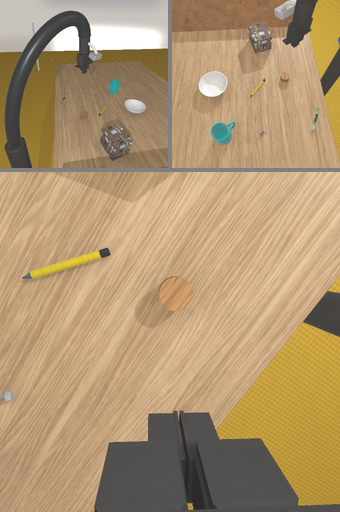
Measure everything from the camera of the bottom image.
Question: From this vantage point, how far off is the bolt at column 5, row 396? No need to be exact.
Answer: 39 cm

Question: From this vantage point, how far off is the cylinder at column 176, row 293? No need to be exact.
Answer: 35 cm

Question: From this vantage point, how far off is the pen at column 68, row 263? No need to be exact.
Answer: 35 cm

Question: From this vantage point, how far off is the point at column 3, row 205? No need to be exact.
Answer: 34 cm

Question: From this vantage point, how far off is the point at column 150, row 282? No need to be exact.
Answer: 37 cm

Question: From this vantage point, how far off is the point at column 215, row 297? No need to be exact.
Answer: 38 cm

